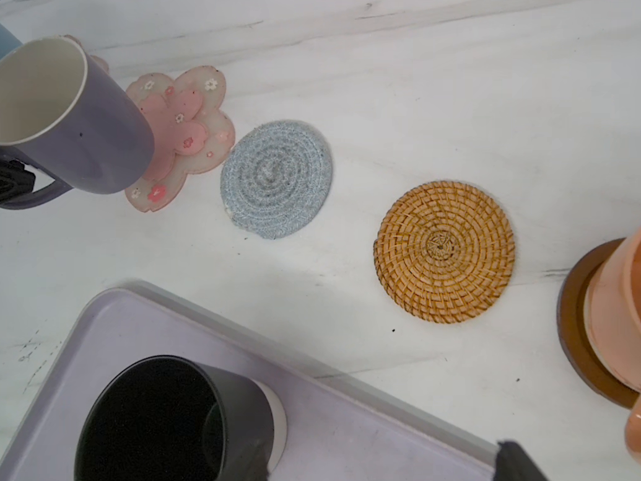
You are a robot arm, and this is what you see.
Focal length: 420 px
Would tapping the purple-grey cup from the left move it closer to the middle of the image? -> yes
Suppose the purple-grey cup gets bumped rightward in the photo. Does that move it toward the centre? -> yes
